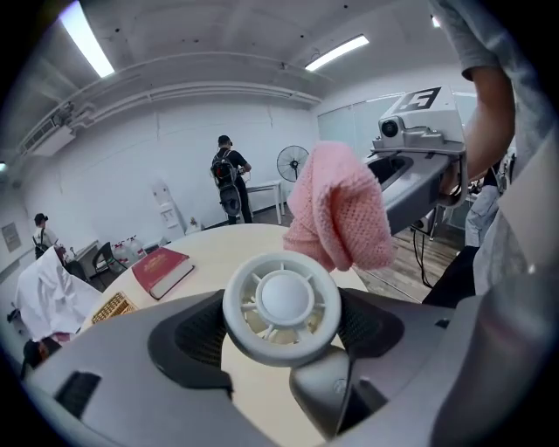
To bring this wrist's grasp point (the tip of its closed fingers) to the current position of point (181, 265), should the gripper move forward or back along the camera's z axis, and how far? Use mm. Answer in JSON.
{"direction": "forward", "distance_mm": 263}

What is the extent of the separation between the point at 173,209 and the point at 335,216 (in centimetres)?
277.4

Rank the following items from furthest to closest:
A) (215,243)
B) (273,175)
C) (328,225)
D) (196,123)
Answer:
(273,175) > (196,123) > (215,243) > (328,225)

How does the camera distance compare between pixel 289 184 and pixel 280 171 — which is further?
pixel 289 184

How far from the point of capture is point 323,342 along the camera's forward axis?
6.7cm

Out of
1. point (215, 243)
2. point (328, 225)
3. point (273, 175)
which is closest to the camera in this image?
point (328, 225)

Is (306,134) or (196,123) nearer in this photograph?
(196,123)

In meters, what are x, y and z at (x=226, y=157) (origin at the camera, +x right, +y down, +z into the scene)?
(-0.719, -0.948, 1.625)

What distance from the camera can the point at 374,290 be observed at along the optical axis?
95.2 centimetres

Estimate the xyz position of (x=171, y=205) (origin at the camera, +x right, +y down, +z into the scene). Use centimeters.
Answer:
(-193.7, -37.5, 198.4)

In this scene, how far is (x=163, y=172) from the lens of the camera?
190.4 centimetres

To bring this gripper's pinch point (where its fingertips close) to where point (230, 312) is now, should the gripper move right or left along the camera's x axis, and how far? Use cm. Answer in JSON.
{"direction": "left", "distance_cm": 4.0}

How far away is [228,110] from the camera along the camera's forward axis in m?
2.14

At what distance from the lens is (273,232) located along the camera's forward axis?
589 mm

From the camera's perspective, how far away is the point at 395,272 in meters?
1.04

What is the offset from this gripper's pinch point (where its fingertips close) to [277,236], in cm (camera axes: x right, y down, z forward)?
(-1.5, -1.1, 44.5)

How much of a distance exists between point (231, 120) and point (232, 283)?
3.27 meters

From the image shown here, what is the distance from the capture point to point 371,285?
3.262ft

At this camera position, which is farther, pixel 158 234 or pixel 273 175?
pixel 273 175

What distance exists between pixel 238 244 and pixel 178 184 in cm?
252.2

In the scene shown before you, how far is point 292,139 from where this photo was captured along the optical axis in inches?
121.13

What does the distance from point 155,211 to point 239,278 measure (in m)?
3.05

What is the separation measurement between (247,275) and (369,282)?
1.36 meters

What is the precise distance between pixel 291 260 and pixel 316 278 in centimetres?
2.4

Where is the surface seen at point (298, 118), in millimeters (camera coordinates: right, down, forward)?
(523, -2936, 2970)

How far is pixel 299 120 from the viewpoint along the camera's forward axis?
300.4 cm

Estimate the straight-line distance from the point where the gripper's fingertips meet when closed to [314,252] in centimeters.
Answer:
4.7
